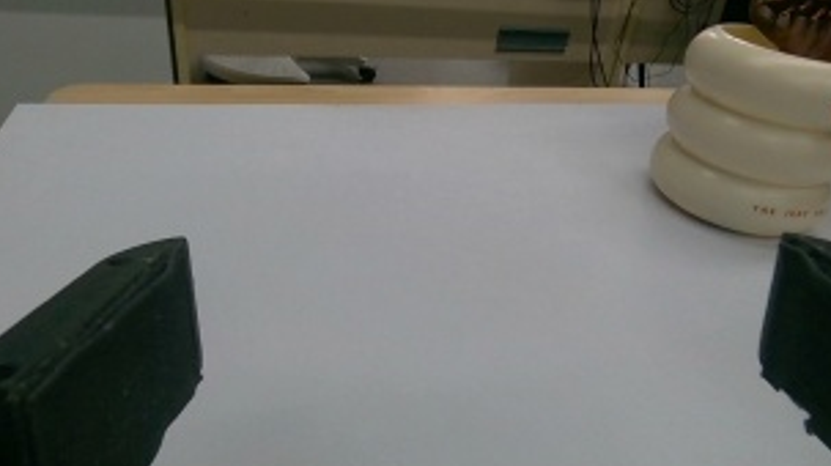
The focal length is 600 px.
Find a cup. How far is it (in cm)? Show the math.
Location: (769, 127)
Edges: (737, 232), (793, 54)
Span in pixels = √((793 − 737)² + (232 − 54)²) = 187 px
Real span ≈ 9.6 cm
Depth = focal length × real span / span in pixels = 600 × 9.6 / 187 = 30.8 cm
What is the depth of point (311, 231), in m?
0.291
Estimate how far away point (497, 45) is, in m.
1.590
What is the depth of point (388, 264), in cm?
27.5
